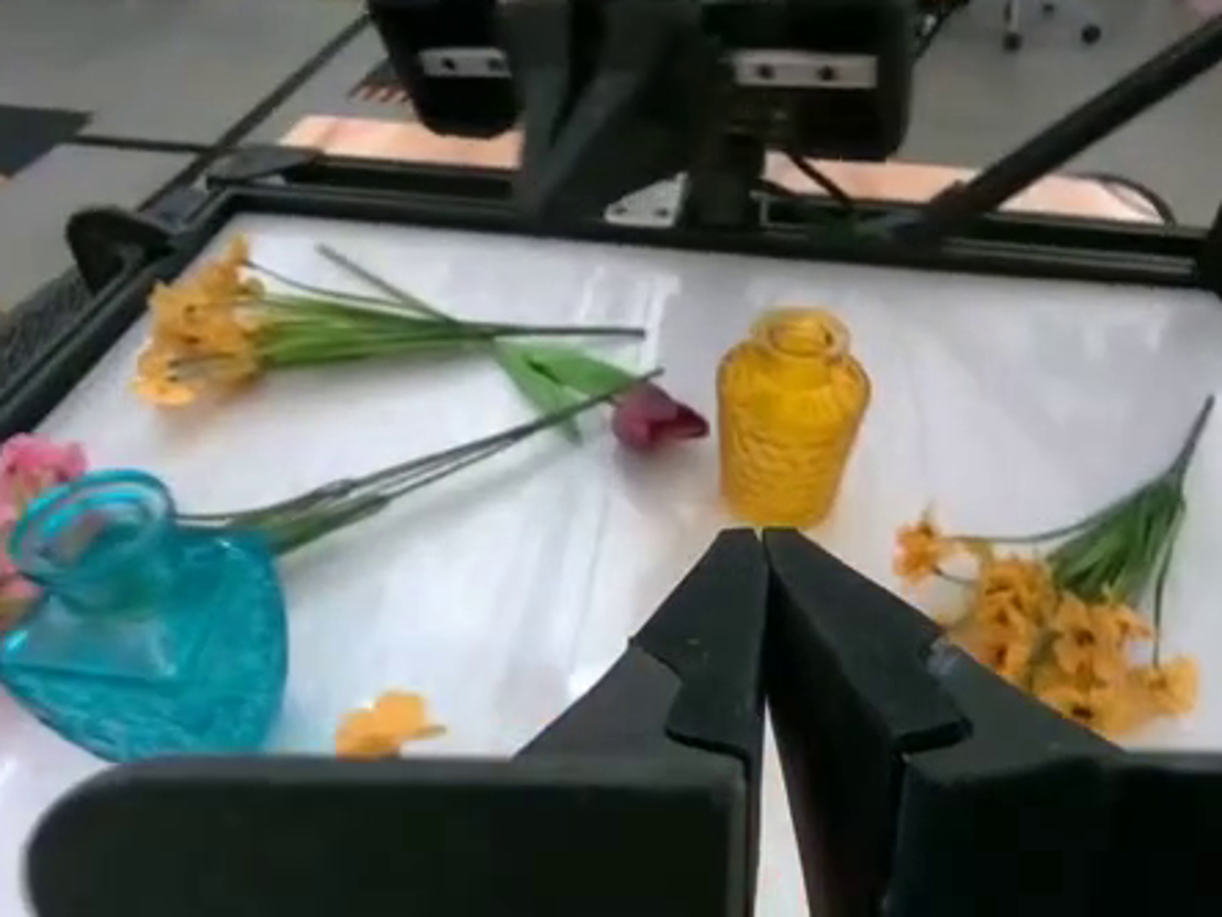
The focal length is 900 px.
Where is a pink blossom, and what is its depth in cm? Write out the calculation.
Location: (656, 419)
Edges: (617, 400), (678, 439)
Size in pixels = sqrt((678 - 617)**2 + (439 - 400)**2) = 72 px
True size ~ 3.8 cm
Distance from the camera = focal length * true size / size in pixels = 900 * 3.8 / 72 = 47.5 cm
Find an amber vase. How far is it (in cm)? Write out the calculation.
Location: (791, 370)
Edges: (719, 418), (862, 418)
Size in pixels = 862 - 719 = 143 px
True size ~ 6.7 cm
Distance from the camera = focal length * true size / size in pixels = 900 * 6.7 / 143 = 42.2 cm
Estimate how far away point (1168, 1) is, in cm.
412.6
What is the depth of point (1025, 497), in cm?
47.9
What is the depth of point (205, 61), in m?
3.165
